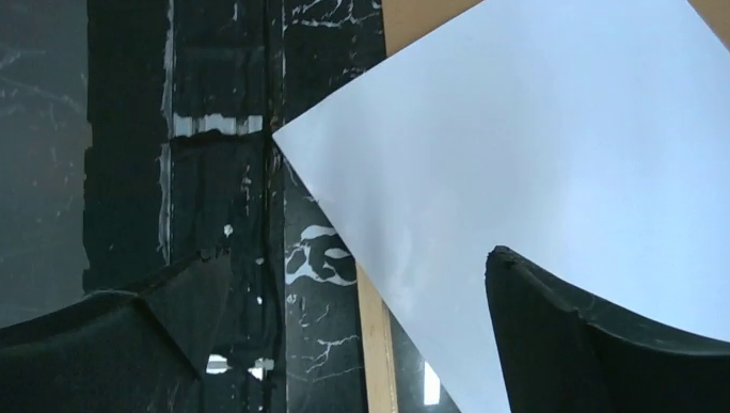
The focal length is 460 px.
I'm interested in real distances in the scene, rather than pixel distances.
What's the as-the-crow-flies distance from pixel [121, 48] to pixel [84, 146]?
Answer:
About 7.1 centimetres, straight-line.
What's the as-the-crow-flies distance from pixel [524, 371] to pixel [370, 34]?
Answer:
About 26.5 centimetres, straight-line.
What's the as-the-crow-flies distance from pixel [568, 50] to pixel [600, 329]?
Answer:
About 29.4 centimetres, straight-line.
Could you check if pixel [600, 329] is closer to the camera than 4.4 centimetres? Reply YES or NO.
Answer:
NO
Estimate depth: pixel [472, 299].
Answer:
Roughly 31.0 centimetres from the viewpoint.
